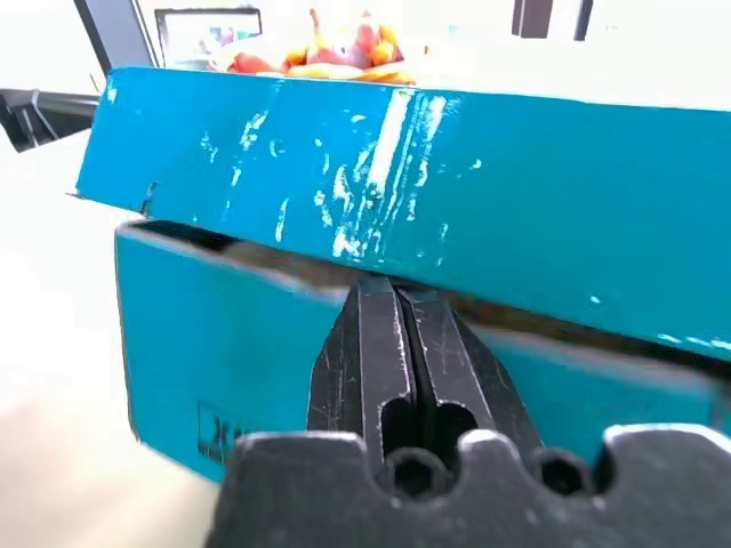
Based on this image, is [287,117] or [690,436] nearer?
[690,436]

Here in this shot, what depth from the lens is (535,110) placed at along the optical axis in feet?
0.294

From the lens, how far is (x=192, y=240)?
0.417 feet

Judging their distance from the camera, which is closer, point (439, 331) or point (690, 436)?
point (690, 436)

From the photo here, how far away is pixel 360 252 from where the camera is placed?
0.332ft

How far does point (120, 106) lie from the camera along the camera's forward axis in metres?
0.124

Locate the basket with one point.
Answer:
(343, 51)

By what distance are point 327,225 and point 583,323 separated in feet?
0.190

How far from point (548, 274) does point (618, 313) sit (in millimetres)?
14

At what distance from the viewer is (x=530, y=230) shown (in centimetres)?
8.8

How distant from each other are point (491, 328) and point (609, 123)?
0.047 metres

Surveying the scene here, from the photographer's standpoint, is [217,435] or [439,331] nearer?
[439,331]

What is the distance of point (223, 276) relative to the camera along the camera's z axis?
0.118 meters

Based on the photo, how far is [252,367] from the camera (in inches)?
4.67

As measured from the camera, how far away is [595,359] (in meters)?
0.091

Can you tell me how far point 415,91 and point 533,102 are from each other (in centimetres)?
2.5

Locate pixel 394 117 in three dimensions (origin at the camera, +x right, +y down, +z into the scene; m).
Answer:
(0.008, -0.035, 0.099)

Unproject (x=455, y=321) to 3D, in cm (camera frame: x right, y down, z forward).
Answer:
(1.8, 0.9, 8.5)
